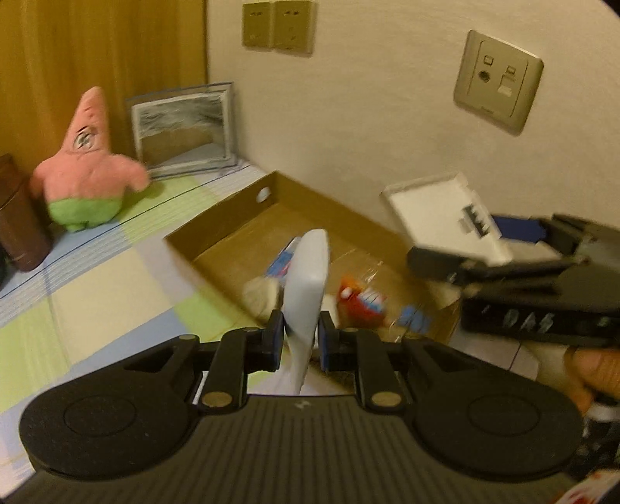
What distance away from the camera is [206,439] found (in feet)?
0.15

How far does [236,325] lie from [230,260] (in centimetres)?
11.0

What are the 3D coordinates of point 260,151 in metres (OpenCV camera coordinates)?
(-0.081, -0.186, 0.547)

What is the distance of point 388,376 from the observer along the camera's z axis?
0.229ft

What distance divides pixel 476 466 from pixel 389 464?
0.056 feet

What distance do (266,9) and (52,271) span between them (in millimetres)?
554

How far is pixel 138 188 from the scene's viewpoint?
0.45 m

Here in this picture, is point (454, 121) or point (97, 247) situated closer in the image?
point (454, 121)

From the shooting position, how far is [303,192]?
17.27 inches

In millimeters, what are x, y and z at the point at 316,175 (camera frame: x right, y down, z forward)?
(24, -117, 474)

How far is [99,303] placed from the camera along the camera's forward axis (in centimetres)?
32.7

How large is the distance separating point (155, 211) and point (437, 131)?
0.46 m

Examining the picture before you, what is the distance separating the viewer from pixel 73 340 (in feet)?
0.92

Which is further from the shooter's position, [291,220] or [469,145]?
[291,220]

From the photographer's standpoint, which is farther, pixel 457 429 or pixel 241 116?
pixel 241 116

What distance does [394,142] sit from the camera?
342 millimetres

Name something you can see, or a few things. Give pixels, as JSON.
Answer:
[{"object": "white slab", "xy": [308, 279]}]

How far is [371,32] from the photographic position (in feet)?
0.90
